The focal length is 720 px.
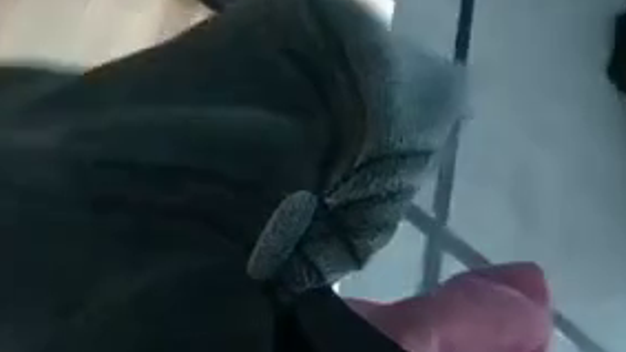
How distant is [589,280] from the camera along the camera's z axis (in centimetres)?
285.3

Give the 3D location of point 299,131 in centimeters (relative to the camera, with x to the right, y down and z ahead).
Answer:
(-0.3, -0.7, 11.7)

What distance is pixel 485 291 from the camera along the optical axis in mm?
334

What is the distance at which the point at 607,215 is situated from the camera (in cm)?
309.6

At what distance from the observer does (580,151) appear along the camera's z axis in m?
3.080

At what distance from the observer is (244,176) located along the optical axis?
4.57 inches

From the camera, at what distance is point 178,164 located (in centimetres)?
12.0

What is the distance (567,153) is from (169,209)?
305.8 cm

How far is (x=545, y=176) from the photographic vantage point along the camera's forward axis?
2832mm

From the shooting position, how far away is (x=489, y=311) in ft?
1.071

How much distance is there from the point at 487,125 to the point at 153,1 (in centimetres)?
217.2

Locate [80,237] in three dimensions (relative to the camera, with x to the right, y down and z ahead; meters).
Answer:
(-0.042, 0.011, 0.124)

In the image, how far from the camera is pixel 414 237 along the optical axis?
2.180m

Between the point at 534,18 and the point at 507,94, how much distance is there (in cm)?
50.5

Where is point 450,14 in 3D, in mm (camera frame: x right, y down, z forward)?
(479, -578, 2665)

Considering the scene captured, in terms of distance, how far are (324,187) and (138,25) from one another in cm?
51.0
